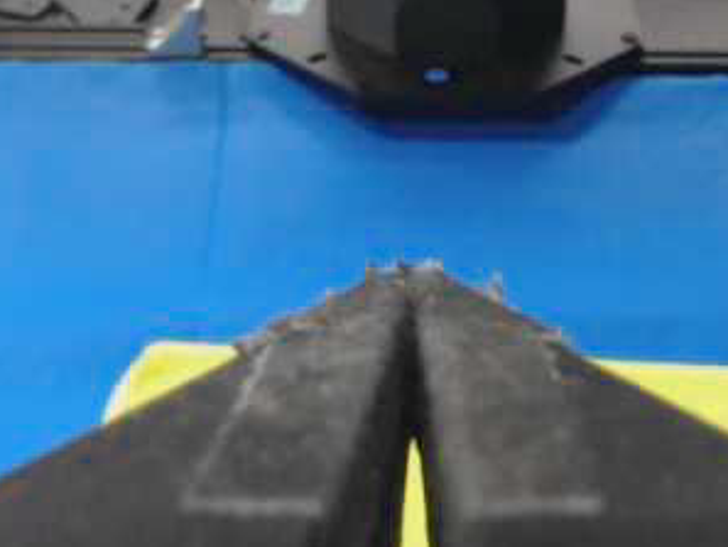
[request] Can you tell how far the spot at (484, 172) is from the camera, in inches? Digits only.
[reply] 29.4
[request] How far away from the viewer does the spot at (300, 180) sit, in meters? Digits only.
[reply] 0.745
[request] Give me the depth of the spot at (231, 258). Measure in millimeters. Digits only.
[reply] 690
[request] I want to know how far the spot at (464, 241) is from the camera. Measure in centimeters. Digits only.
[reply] 69.8
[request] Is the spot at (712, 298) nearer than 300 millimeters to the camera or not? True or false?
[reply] false
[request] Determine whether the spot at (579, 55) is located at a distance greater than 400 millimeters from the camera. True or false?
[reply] true
